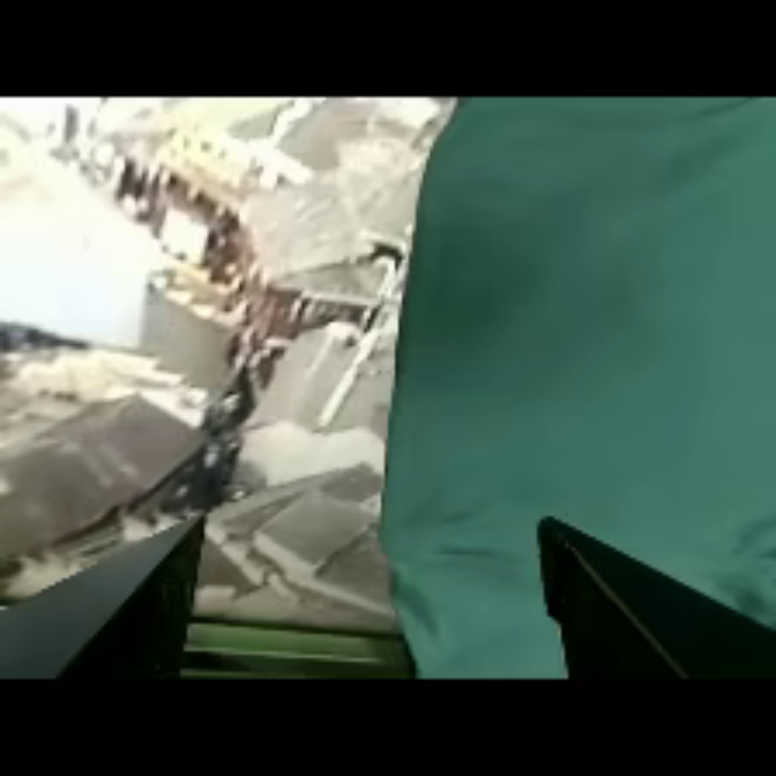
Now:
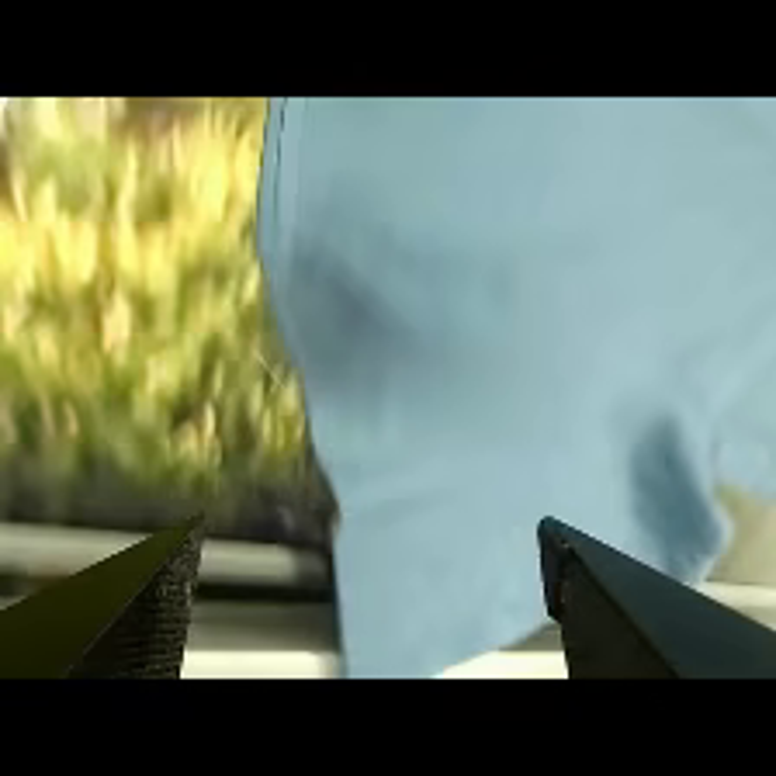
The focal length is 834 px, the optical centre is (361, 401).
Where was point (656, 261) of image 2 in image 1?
[753, 416]
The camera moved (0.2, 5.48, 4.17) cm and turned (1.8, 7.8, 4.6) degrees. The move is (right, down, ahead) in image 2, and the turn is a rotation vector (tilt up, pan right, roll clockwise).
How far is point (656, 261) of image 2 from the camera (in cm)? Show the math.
Same point in image 1: (753, 416)
Lens distortion: small
Corrected for the turn = (753, 416) rotated by (-1.8, -7.8, -4.6) degrees = (623, 415)
Shift in y = 415 - 261 = 154 px
Pixels from centre = 415 - 401 = 14 px
Depth = (focal length * move down - pixels from centre * move ahead) / shift = (834 * 5.48 - 14 * 4.17) / 154 = (4570.32 - 58.38) / 154 = 4511.94 / 154 = 29.3 cm
